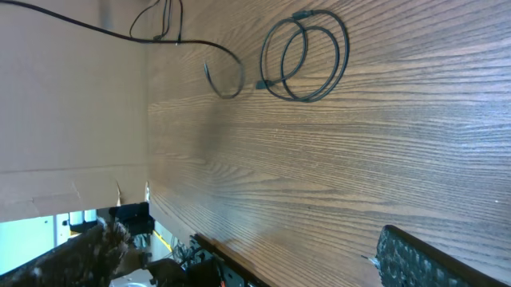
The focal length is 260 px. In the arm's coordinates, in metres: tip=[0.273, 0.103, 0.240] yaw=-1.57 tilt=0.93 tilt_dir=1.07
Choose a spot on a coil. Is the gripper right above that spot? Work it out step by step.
Coil: pixel (307, 56)
Going straight down, the gripper lands at: (444, 172)
Offset right in the picture: about -0.175 m
Offset up in the picture: about 0.156 m
Picture right, in the arm's axes = (cos(yaw), sin(yaw)) = (cos(-1.57), sin(-1.57)) = (0.001, -1.000)
Picture up, in the arm's axes = (-sin(yaw), cos(yaw)) = (1.000, 0.001)
Move = offset right * picture right + offset up * picture up = -0.175 * (0.001, -1.000) + 0.156 * (1.000, 0.001) = (0.156, 0.175) m
Target = tip + move = (0.273, 0.103) + (0.156, 0.175) = (0.429, 0.278) m
Distance to move = sqrt(0.156^2 + 0.175^2) = 0.234 m
Lined up (within 0.02 m)? 0.234 >= 0.02, so no
